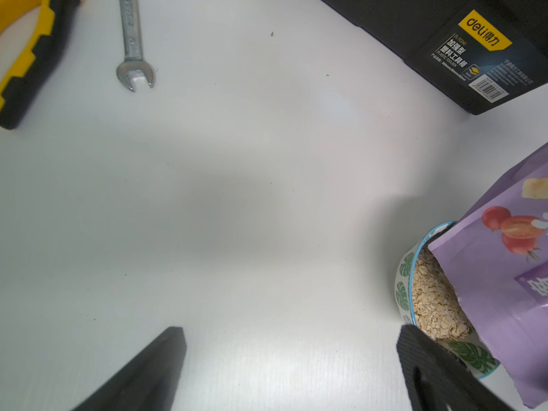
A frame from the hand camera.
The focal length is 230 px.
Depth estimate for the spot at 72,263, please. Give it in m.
about 0.17 m
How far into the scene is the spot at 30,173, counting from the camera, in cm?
about 18 cm
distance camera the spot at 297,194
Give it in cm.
about 22 cm
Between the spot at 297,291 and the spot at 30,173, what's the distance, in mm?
about 218 mm
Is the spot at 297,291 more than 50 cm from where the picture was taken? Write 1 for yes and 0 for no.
0
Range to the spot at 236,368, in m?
about 0.19 m
